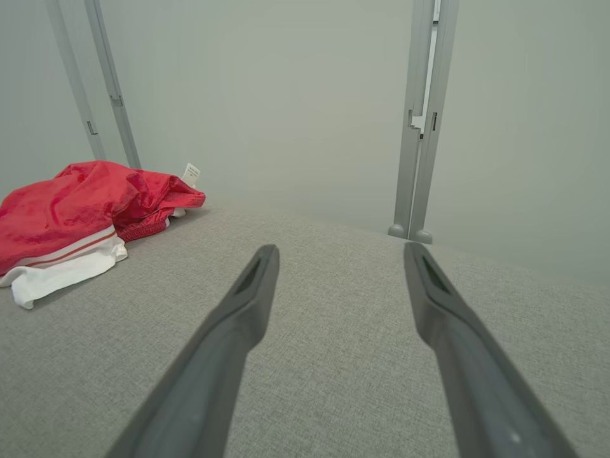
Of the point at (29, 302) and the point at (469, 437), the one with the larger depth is the point at (29, 302).
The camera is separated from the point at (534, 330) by 26.2 centimeters.
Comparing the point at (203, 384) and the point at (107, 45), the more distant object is the point at (107, 45).
